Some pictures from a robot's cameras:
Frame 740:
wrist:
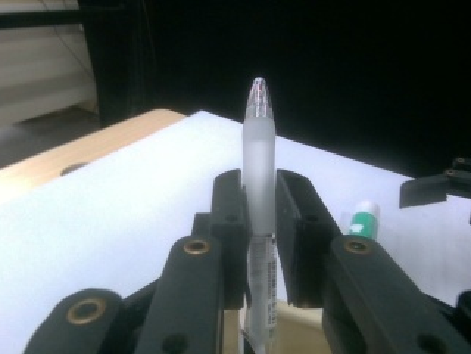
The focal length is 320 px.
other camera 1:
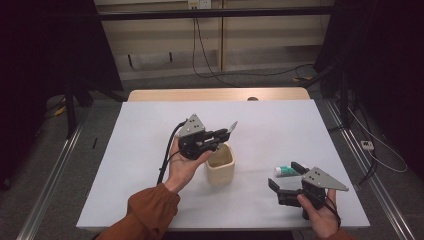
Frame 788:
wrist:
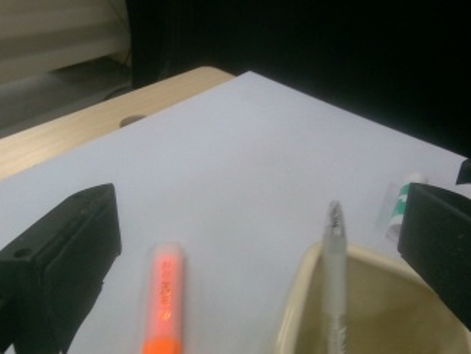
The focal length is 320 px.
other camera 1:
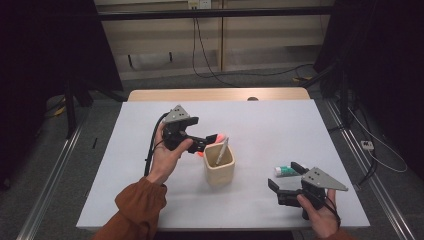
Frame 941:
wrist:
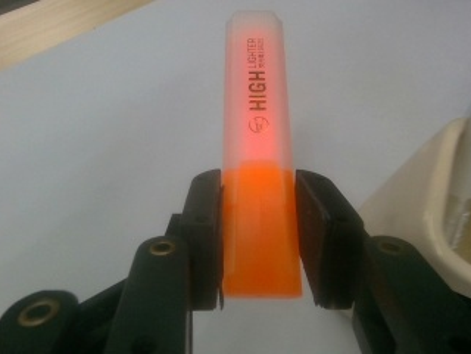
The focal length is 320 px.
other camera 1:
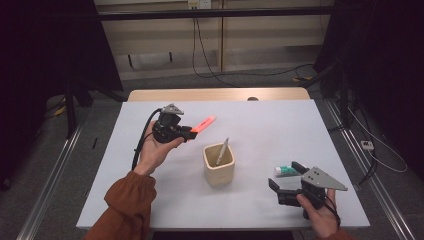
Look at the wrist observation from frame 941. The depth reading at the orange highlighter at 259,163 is 0.092 metres.
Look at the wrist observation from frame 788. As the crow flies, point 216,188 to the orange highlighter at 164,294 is 0.138 metres.
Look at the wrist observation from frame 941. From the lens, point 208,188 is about 0.093 metres away.
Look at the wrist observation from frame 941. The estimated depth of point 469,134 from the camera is 0.137 metres.
